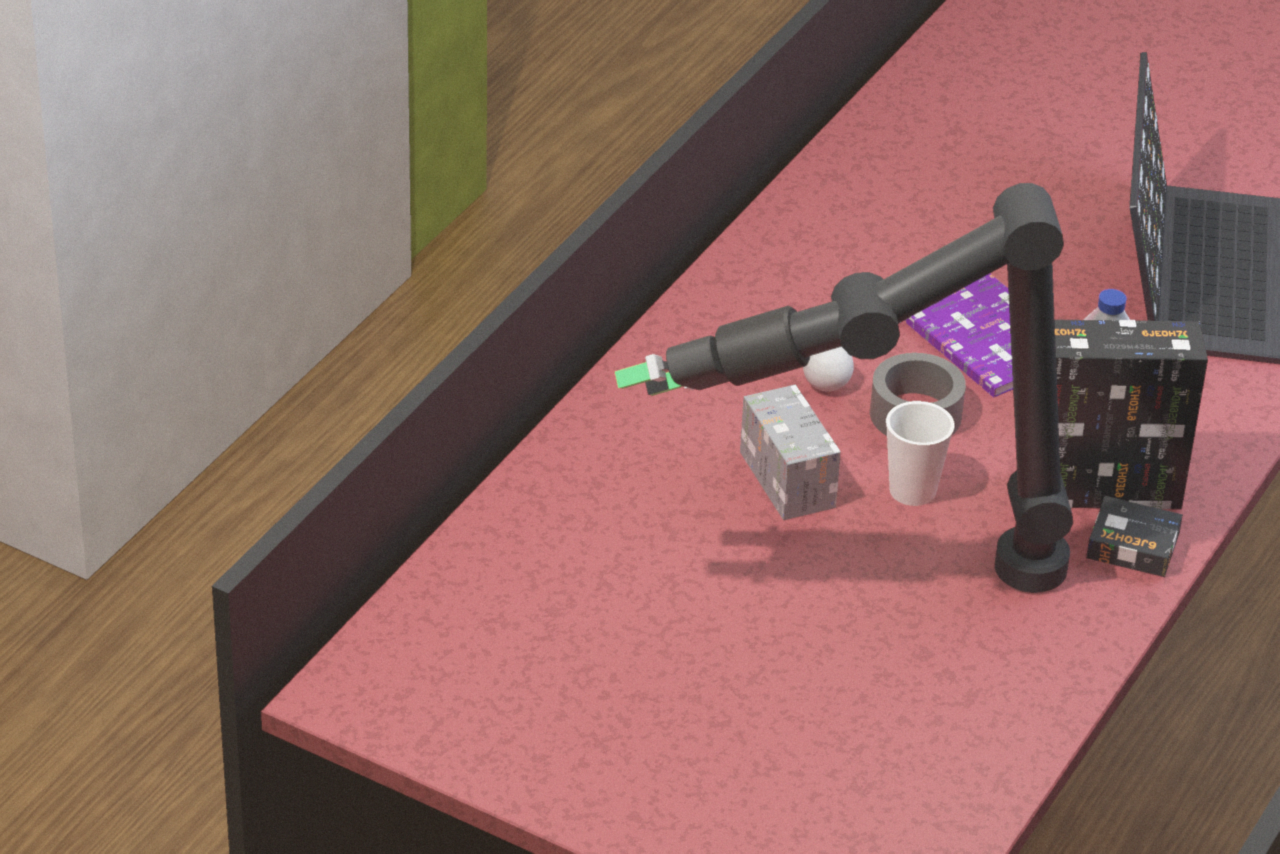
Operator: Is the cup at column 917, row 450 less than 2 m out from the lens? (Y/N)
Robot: N.
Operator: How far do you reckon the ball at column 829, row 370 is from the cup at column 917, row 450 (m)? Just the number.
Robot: 0.21
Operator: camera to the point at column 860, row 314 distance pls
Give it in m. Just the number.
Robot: 3.30
